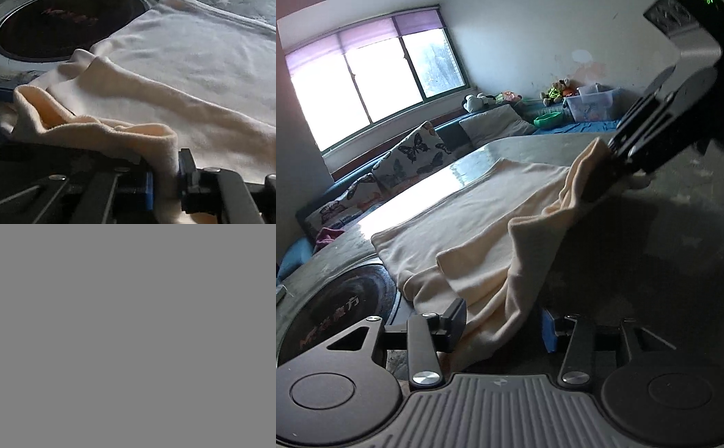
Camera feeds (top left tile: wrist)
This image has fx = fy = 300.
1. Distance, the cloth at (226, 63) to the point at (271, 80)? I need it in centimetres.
5.4 centimetres
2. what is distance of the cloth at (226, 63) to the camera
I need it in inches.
12.3 inches
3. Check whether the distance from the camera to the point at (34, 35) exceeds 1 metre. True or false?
false
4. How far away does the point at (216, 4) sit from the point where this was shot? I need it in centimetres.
43.9 centimetres
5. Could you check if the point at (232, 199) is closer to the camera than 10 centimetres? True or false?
true
